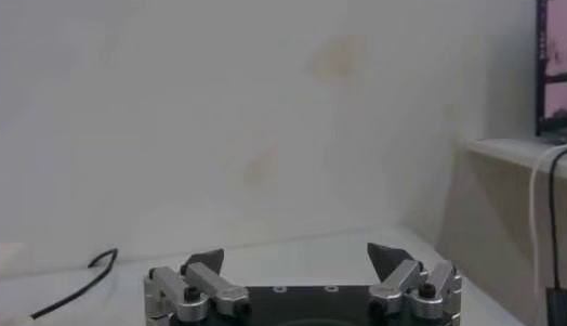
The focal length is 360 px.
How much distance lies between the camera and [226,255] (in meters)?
0.637

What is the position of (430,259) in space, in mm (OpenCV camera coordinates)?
(241, 158, 581)

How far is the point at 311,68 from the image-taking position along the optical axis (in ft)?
2.037

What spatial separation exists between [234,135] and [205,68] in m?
0.121

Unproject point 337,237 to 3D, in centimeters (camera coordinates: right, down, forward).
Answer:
(10.1, 14.1, 67.1)

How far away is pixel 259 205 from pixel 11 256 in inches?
16.89

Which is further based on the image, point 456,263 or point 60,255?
point 456,263

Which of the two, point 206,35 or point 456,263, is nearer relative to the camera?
point 206,35

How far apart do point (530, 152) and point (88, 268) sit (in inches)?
29.92

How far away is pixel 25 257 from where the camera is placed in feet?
1.998

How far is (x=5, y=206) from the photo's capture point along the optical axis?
58.9 cm

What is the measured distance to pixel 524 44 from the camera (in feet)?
2.229

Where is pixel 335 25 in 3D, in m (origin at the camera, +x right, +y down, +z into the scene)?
(0.090, -0.235, 0.614)

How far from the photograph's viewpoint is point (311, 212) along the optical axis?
26.51 inches

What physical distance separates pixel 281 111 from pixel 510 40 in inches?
17.90

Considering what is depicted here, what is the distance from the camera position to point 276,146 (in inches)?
25.13

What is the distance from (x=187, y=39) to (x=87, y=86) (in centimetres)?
17.8

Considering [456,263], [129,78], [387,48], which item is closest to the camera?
[129,78]

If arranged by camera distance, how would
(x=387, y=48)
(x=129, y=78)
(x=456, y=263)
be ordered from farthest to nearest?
(x=456, y=263), (x=387, y=48), (x=129, y=78)

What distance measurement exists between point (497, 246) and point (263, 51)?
632mm

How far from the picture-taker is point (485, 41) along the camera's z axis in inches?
26.17

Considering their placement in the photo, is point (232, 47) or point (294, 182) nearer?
point (232, 47)

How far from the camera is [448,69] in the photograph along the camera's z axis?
26.12 inches
